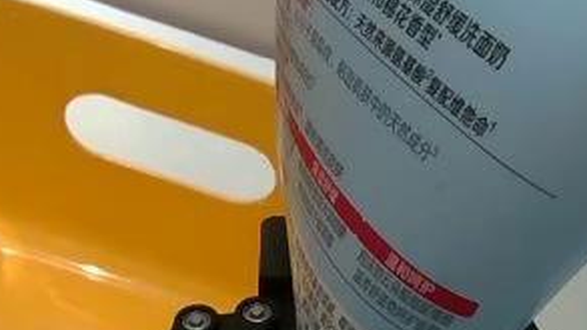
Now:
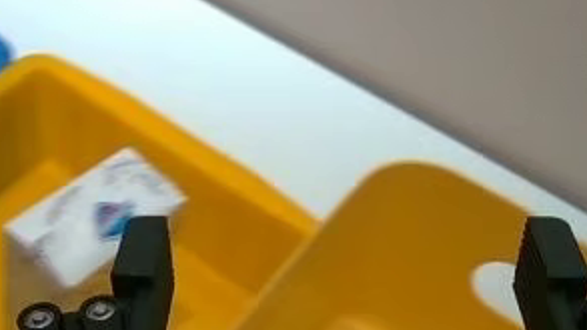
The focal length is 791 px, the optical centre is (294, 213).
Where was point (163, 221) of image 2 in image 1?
out of view
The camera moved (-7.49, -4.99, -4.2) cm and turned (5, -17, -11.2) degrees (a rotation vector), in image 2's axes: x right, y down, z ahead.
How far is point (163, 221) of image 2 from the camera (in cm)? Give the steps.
Same point in image 1: out of view, so can't triangulate
Depth ≈ 17.6 cm
